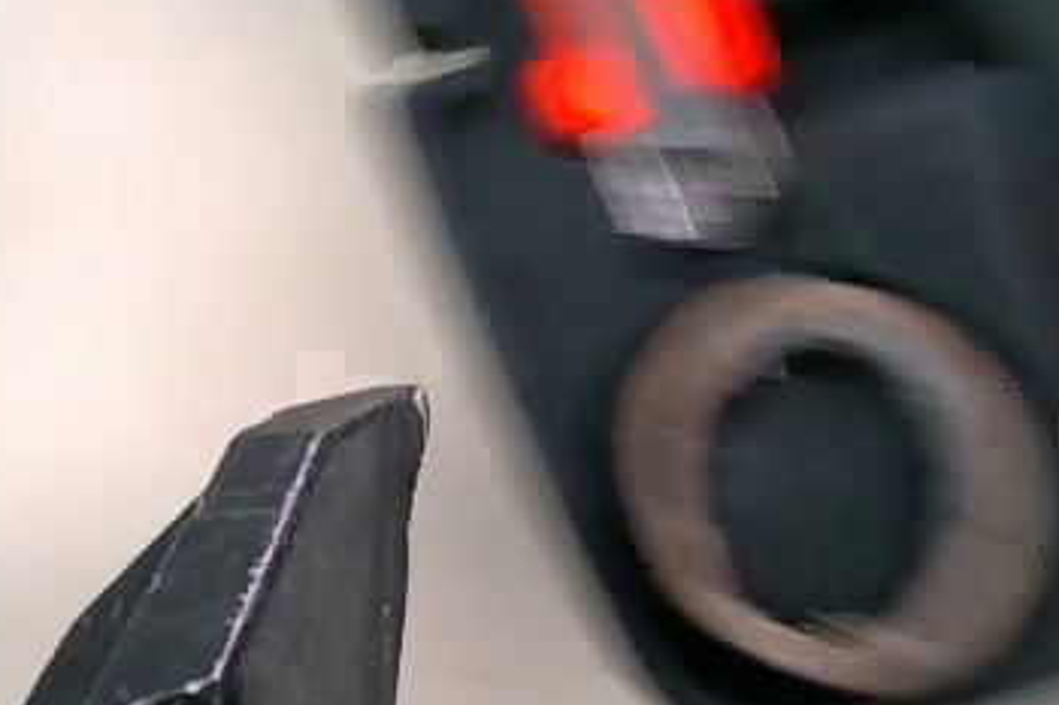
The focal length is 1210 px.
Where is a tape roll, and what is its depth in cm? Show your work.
Position in the image: (975, 588)
Edges: (628, 379), (1044, 587)
Span in pixels = sqrt((1044 - 628)**2 + (587 - 379)**2) = 465 px
Physical span ~ 5.9 cm
Depth = focal length * physical span / span in pixels = 1210 * 5.9 / 465 = 15.4 cm
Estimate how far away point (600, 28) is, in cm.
17.0
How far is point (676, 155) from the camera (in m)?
0.167
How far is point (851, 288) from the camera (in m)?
0.161
